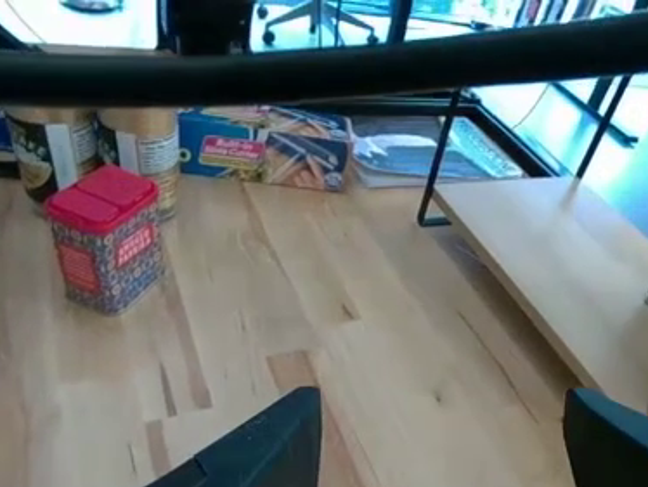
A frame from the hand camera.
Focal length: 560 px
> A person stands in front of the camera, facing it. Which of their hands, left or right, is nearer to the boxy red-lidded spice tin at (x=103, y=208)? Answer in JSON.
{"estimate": "right"}
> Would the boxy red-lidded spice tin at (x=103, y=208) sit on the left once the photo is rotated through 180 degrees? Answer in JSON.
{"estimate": "no"}
